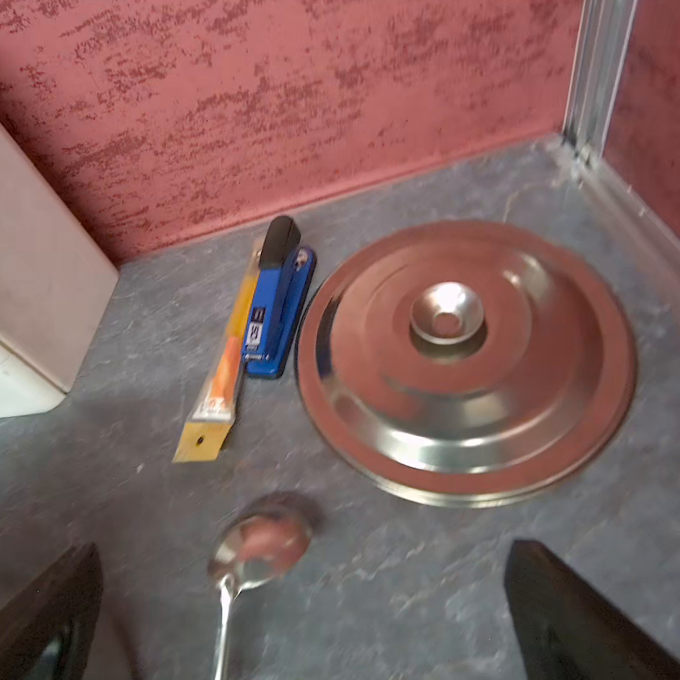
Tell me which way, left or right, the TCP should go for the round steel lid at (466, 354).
Right
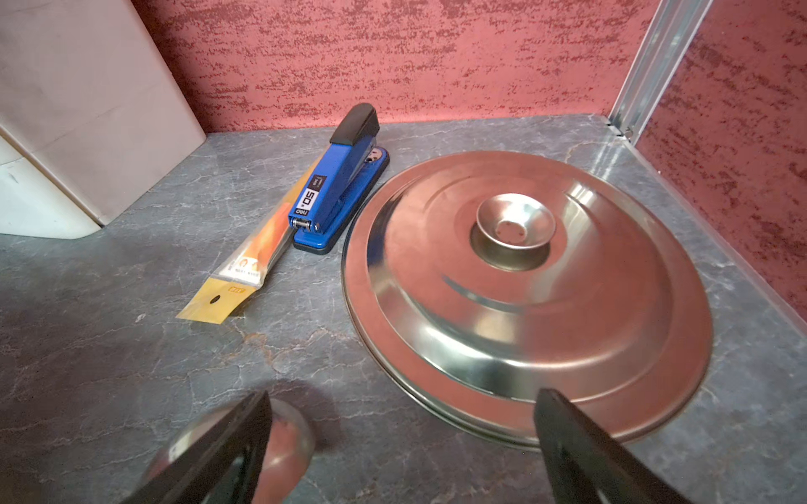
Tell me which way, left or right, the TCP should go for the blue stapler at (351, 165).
Left
